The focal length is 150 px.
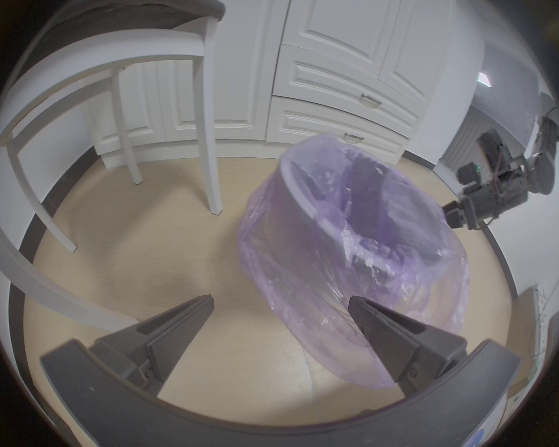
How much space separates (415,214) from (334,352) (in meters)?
0.285

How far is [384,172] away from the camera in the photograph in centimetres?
22.0

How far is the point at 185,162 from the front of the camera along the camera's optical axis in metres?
0.537

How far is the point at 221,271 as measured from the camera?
29.6 centimetres

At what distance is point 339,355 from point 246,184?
522 mm

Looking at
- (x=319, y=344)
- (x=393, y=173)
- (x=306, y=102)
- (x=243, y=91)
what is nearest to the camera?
(x=393, y=173)

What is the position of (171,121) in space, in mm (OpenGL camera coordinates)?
(-396, 382, -415)

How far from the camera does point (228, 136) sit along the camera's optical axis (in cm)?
52.5

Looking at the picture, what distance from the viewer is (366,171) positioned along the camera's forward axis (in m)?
0.233

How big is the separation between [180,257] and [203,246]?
0.059 meters

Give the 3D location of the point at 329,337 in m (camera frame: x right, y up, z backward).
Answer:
(0.097, -0.218, -0.242)

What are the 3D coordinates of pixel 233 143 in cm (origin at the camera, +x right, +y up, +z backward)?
(-18.6, 33.1, -56.0)

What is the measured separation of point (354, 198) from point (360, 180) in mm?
33

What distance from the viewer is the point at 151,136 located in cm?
42.9

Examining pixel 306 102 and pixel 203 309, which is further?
pixel 306 102

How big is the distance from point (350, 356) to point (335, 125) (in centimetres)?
76.1

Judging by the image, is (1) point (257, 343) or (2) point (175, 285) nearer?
(1) point (257, 343)

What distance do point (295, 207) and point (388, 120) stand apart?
0.804 m

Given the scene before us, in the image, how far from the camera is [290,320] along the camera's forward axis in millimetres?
256

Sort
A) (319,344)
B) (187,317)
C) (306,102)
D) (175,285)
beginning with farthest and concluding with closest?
(306,102)
(175,285)
(319,344)
(187,317)

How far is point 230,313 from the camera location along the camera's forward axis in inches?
9.80

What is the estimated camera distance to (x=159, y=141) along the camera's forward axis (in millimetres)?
455

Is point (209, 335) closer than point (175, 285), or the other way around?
point (209, 335)
